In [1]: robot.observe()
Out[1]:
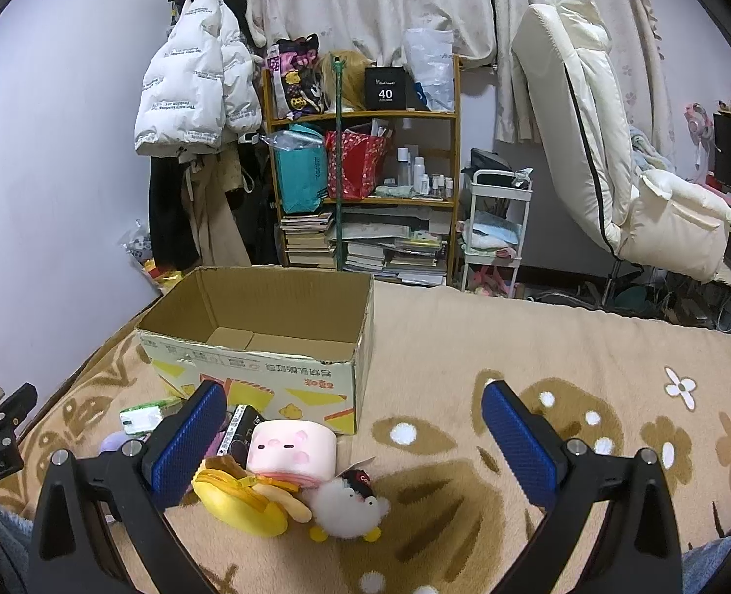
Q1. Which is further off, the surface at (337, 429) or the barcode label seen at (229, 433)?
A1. the surface at (337, 429)

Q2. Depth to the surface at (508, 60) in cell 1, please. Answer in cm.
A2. 79.4cm

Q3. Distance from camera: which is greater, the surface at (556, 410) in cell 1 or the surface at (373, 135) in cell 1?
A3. the surface at (373, 135) in cell 1

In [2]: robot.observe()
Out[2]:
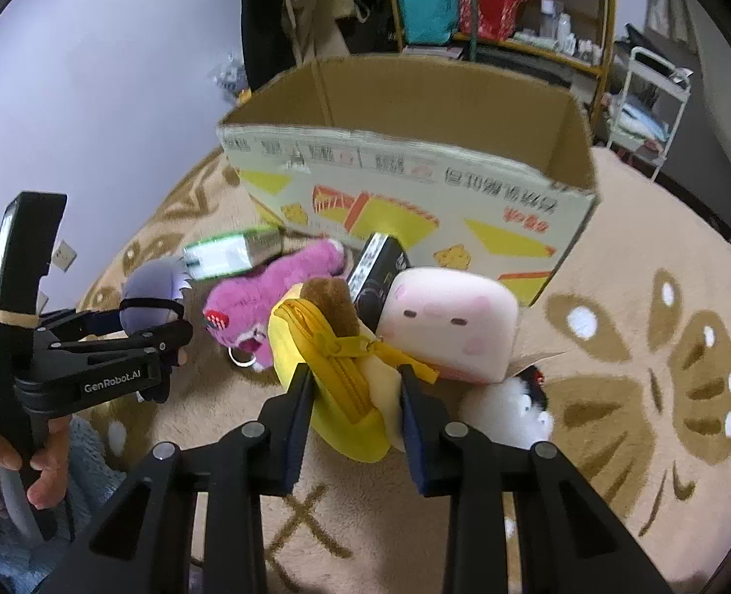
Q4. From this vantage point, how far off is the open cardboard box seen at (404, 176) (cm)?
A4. 15.0cm

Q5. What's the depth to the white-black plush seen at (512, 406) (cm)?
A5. 13.8cm

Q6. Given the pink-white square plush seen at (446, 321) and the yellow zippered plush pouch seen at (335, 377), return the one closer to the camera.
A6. the yellow zippered plush pouch

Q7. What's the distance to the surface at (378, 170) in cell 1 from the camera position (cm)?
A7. 106.4cm

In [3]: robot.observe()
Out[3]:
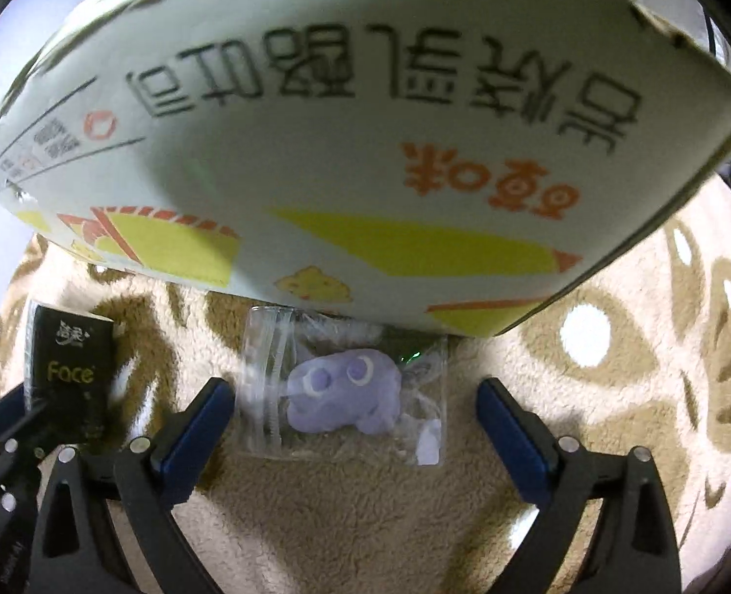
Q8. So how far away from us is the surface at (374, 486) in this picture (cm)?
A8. 9.0cm

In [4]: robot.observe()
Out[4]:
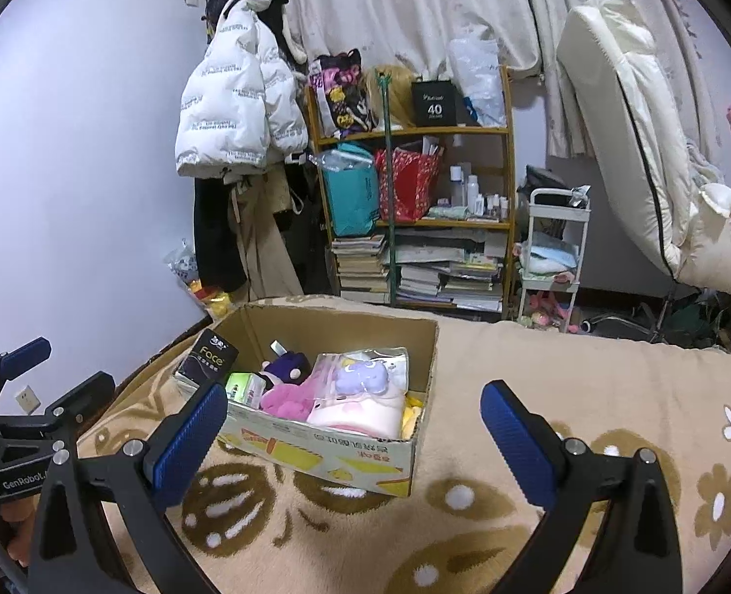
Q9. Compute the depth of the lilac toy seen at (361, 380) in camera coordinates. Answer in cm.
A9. 22.2cm

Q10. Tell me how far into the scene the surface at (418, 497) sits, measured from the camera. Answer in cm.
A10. 24.1cm

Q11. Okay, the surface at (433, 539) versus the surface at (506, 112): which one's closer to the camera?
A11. the surface at (433, 539)

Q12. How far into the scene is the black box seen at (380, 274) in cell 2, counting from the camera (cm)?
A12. 18.8cm

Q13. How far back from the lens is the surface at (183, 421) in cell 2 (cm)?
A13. 19.5cm

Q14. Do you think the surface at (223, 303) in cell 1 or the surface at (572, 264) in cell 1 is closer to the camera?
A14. the surface at (223, 303) in cell 1

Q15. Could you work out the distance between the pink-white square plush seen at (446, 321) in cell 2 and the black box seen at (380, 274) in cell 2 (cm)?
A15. 5.9cm

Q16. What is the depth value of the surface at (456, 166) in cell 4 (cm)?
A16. 97.2cm

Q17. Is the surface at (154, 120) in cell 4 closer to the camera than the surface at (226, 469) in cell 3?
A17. no

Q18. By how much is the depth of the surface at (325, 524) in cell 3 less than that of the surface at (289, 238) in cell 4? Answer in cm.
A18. 110.9cm

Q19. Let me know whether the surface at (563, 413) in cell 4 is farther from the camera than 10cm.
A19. yes

